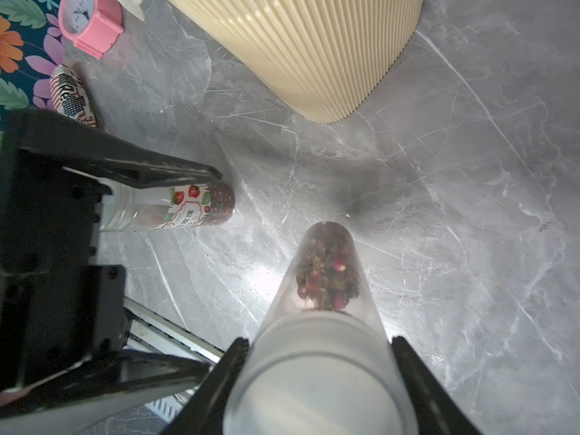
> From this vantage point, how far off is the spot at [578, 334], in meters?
Around 0.216 meters.
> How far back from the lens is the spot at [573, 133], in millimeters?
Around 219 millimeters.
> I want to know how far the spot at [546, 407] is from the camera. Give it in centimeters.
Around 22.5 centimeters.
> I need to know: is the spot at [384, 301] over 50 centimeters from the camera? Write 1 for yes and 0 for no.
0
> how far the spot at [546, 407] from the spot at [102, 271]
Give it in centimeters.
Around 40.6 centimeters.
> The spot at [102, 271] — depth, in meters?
Around 0.157 meters.
